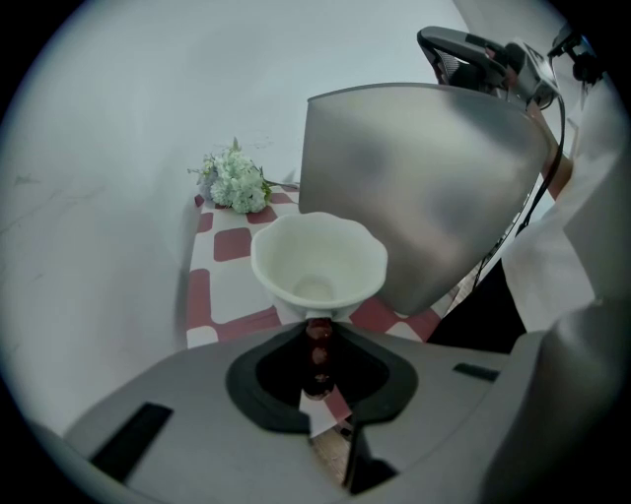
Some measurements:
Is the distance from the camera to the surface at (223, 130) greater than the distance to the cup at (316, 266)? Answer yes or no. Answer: yes
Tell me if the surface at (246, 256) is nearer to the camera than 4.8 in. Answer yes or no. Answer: no
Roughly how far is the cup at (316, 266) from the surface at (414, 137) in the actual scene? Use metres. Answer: Close to 0.149 m.
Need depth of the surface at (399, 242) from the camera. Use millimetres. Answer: Roughly 149 mm from the viewpoint.
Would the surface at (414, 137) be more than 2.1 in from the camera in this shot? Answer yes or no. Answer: yes
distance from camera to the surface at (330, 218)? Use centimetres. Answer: It's 13.1 cm away.
